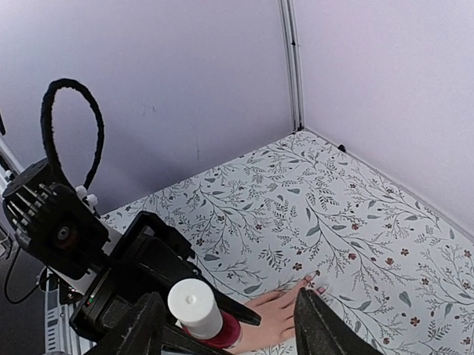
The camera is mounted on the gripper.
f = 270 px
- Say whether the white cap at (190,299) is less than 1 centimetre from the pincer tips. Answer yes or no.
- No.
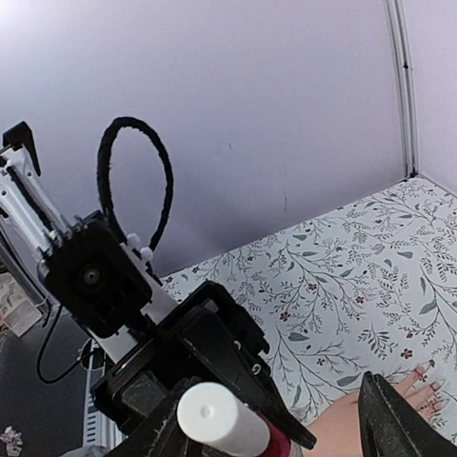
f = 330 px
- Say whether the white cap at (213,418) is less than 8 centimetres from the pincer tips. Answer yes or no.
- Yes.
